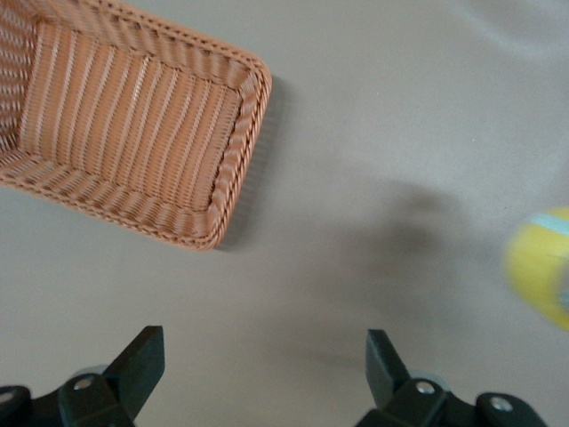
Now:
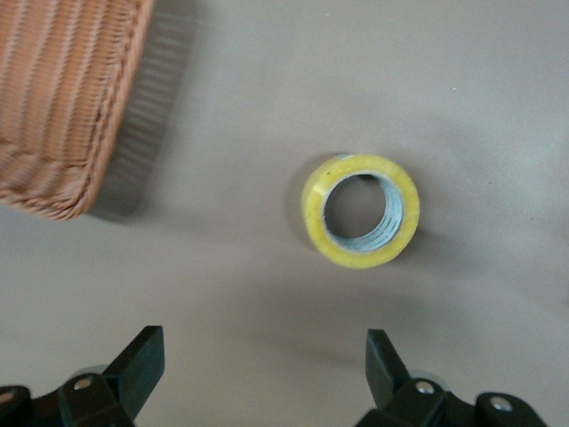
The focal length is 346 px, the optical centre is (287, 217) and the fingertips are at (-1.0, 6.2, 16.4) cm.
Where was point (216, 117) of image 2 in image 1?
[297, 170]
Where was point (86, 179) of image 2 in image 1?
[220, 221]
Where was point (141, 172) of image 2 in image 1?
[243, 212]
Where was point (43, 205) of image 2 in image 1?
[188, 242]
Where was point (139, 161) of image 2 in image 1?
[241, 204]
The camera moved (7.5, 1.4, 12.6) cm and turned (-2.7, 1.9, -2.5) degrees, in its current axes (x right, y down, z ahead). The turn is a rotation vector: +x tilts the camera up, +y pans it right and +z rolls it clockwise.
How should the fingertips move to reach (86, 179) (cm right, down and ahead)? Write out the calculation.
Same point in image 1: (220, 221)
Lens distortion: small
With the camera's turn undone = (220, 221) rotated by (2.7, -1.9, 2.5) degrees = (208, 201)
Shift in x = 208 - 86 = 122 px
Pixels from centre = 208 - 287 = -79 px
Depth = (focal length * move right - pixels from centre * move ahead) / shift = (346 * 7.5 - (-79) * 12.6) / 122 = (2595 - (-995.4)) / 122 = 3590.4 / 122 = 29.4 cm
Right of the camera: about -17.2 cm
Down from the camera: about -3.3 cm
From the fingertips = (right, down, depth) - fingertips = (-17.2, -3.3, 29.4) - (-1.0, 6.2, 16.4) = (-16.2, -9.5, 13.0) cm
Between the fingers? no
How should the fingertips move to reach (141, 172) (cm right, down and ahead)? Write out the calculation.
Same point in image 1: (243, 212)
Lens distortion: small
With the camera's turn undone = (243, 212) rotated by (2.7, -1.9, 2.5) degrees = (232, 193)
Shift in x = 232 - 141 = 91 px
Pixels from centre = 232 - 287 = -55 px
Depth = (focal length * move right - pixels from centre * move ahead) / shift = (346 * 7.5 - (-55) * 12.6) / 91 = (2595 - (-693)) / 91 = 3288 / 91 = 36.1 cm
Right of the camera = (x - centre x) * depth / focal length = (141 - 287) * 36.1 / 346 = -15.2 cm
Down from the camera = (y - centre y) * depth / focal length = (172 - 217) * 36.1 / 346 = -4.7 cm
From the fingertips = (right, down, depth) - fingertips = (-15.2, -4.7, 36.1) - (-1.0, 6.2, 16.4) = (-14.2, -10.9, 19.7) cm
Between the fingers? no
